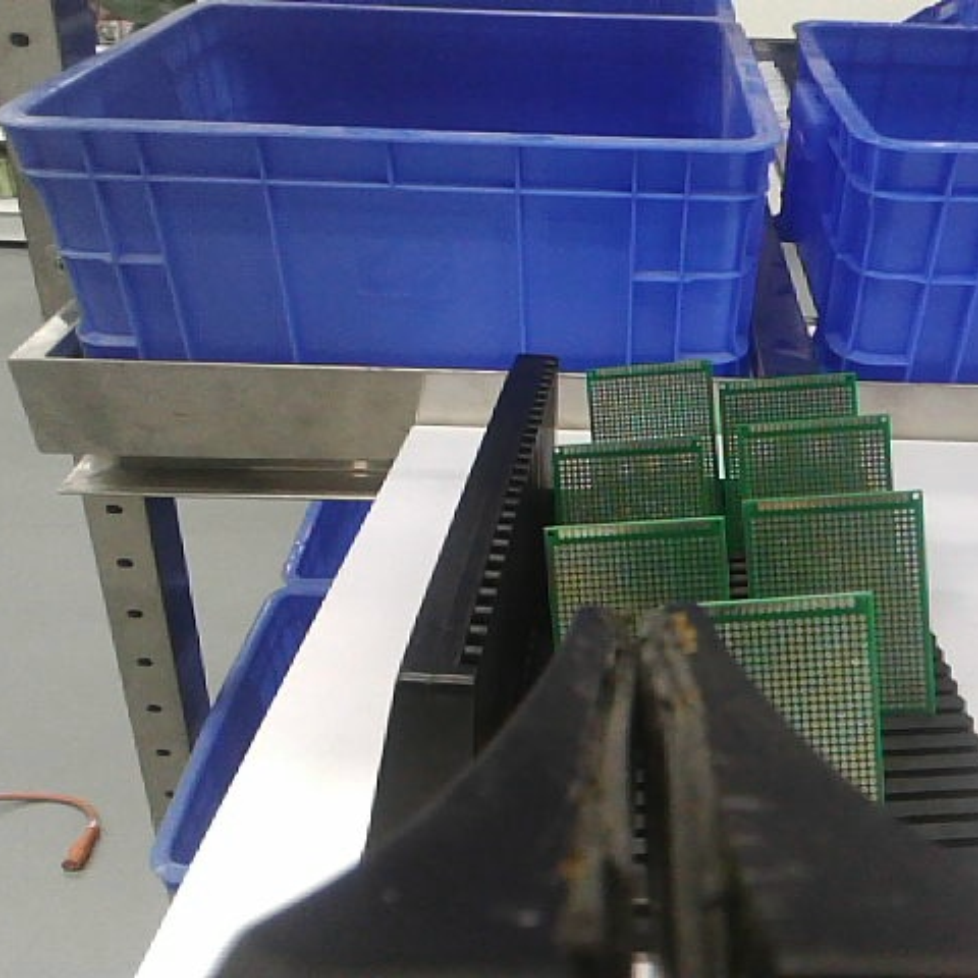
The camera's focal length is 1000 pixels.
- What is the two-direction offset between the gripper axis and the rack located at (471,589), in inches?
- 1.7 inches to the left / 2.7 inches down
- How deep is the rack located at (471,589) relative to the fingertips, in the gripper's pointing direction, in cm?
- 16.0 centimetres
